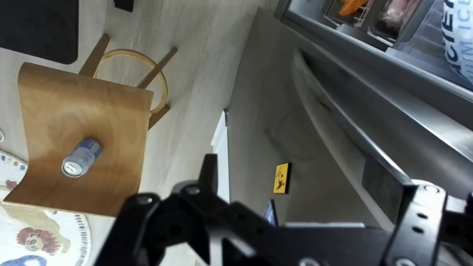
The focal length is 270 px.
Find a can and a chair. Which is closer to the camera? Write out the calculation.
Can: pixel (82, 158), depth ≈ 78.4 cm
Chair: pixel (110, 185), depth ≈ 94.1 cm
Compare the depths: 78.4 < 94.1
Answer: can
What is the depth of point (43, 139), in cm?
84.0
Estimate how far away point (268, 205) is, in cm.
50.5
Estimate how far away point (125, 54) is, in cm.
118.5
